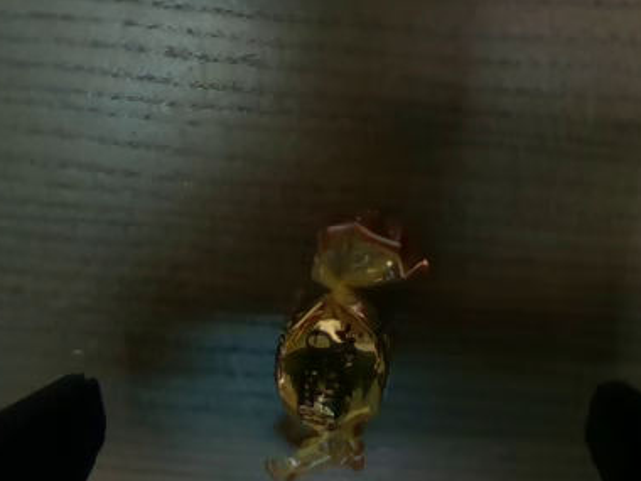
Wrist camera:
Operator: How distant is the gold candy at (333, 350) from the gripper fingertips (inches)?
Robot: ~0.3 inches
